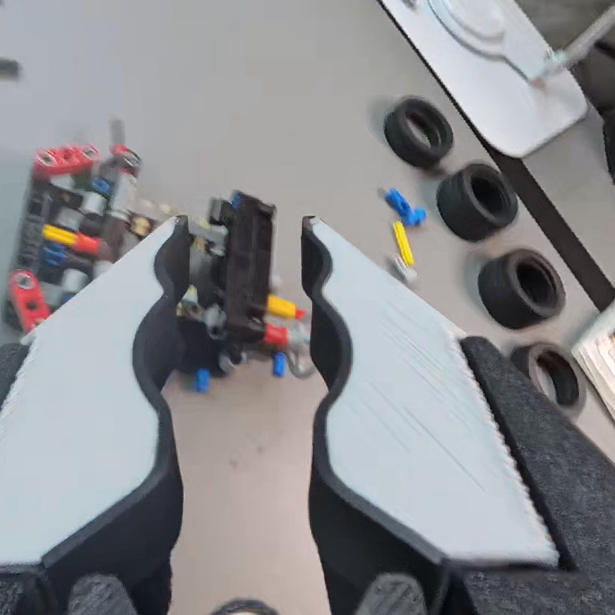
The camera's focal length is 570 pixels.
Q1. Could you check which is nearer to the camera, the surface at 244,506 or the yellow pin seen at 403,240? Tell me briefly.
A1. The surface at 244,506 is closer.

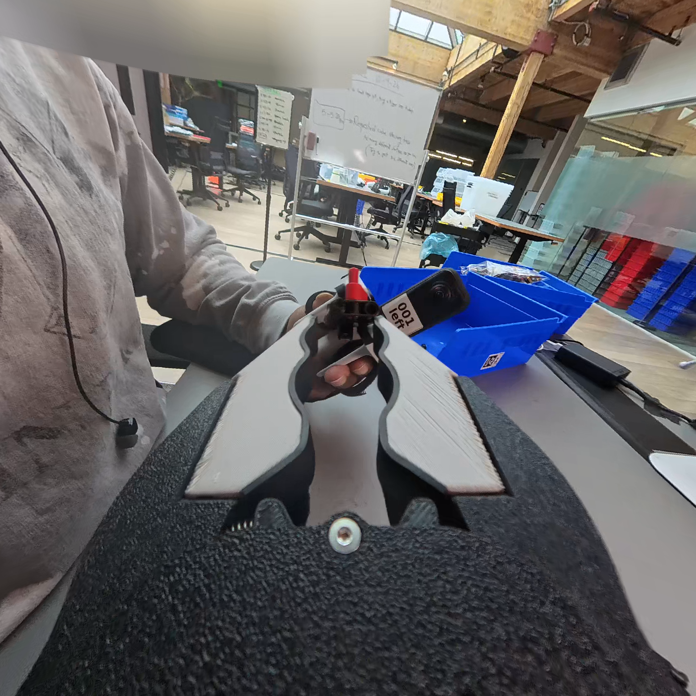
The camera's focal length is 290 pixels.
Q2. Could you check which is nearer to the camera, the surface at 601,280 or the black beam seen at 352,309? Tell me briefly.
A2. The black beam seen at 352,309 is closer.

